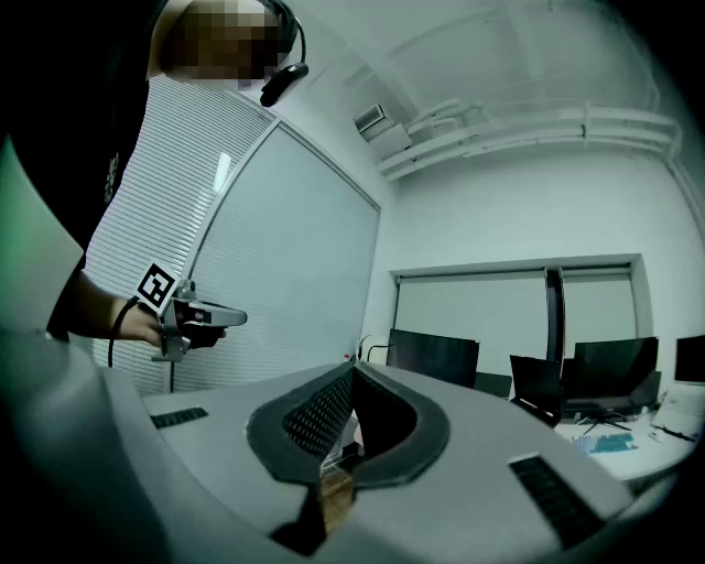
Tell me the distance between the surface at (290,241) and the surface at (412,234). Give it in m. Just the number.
1.209
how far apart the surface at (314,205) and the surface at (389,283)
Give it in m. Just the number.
1.022
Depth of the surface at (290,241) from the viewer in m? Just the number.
0.932
